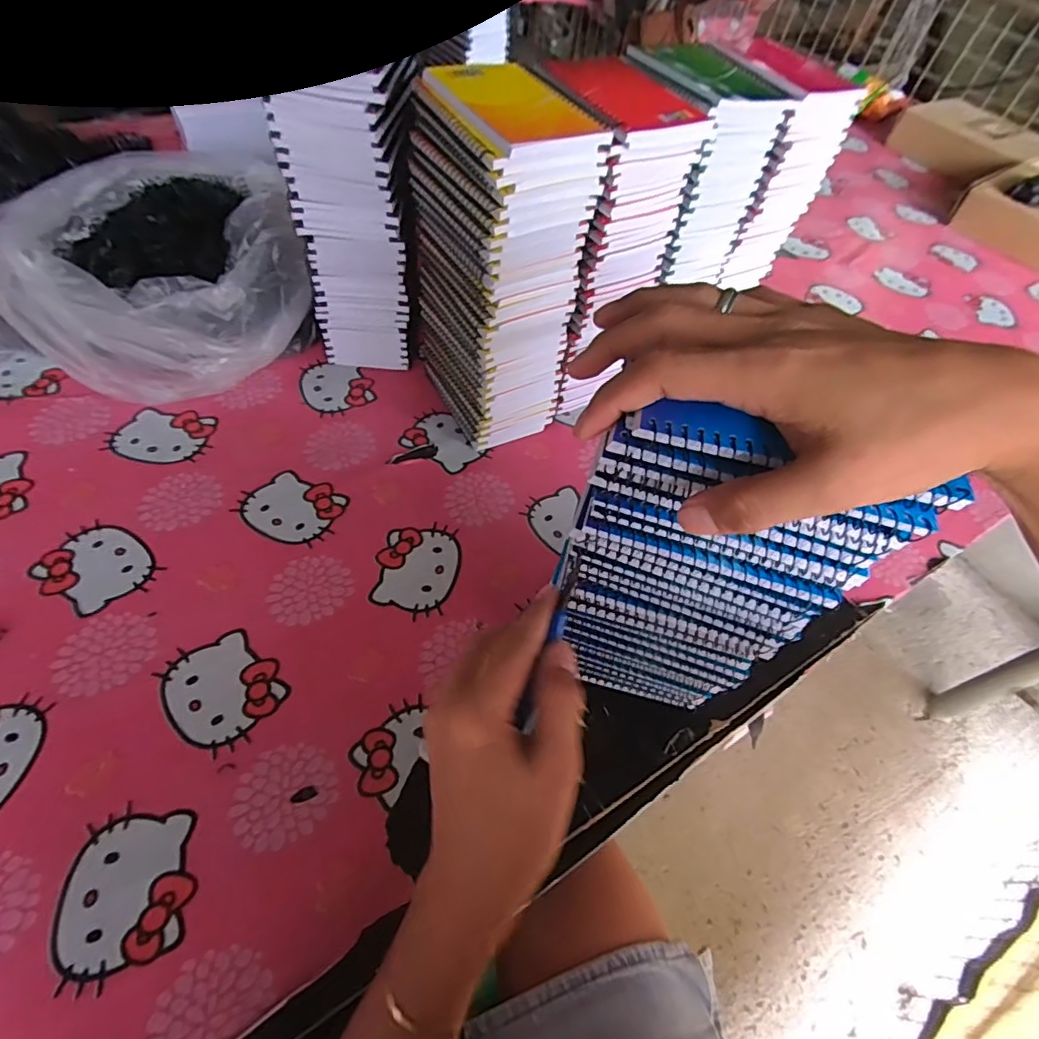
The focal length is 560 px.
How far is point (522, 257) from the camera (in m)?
0.457
